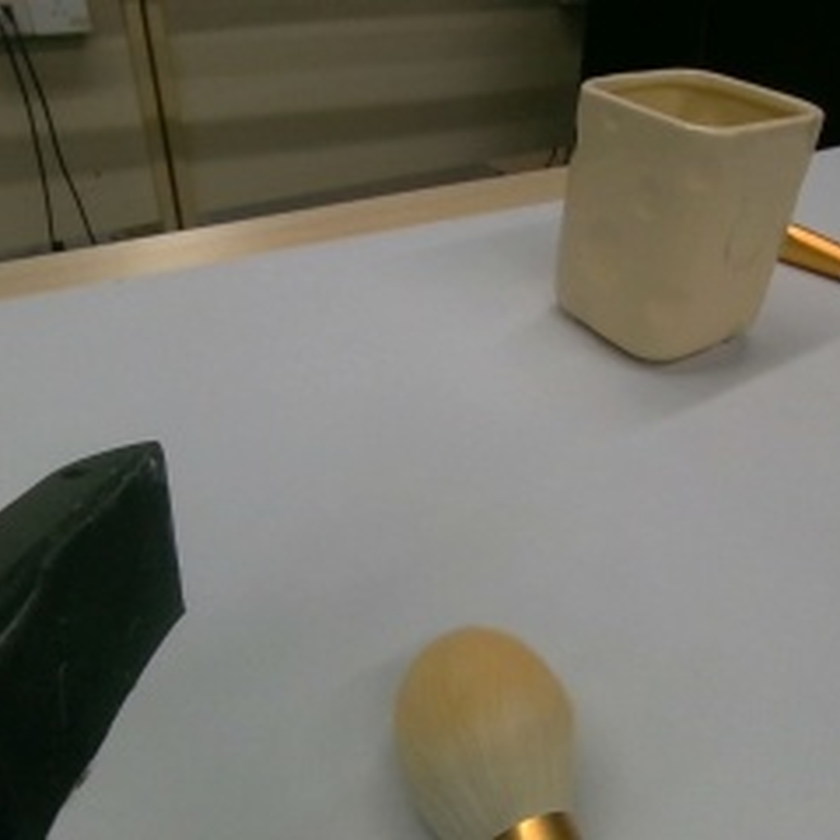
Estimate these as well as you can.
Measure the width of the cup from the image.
3.8 inches.
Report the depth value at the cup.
11.3 inches.
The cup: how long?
5.3 inches.
